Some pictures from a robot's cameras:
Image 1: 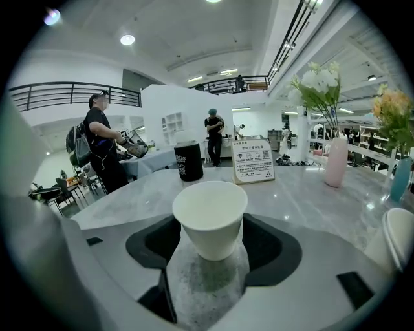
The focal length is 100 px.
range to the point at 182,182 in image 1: 0.31 meters
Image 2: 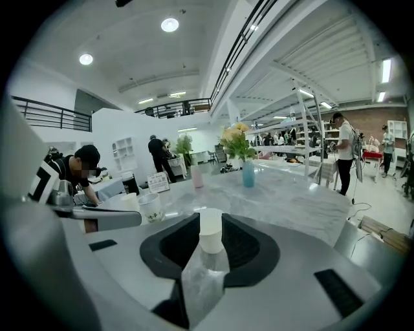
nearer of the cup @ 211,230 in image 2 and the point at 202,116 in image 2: The cup @ 211,230 in image 2
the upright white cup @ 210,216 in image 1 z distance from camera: 0.07 meters
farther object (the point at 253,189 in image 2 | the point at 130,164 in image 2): The point at 130,164 in image 2
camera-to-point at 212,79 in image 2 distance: 4.03 meters
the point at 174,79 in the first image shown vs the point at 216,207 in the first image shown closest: The point at 216,207 in the first image shown
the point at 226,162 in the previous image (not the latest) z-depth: 2.90 meters
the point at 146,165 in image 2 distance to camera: 3.15 meters
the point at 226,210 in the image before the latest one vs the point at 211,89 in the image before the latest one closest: The point at 226,210 in the image before the latest one
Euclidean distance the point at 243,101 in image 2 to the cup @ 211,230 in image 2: 3.94 meters
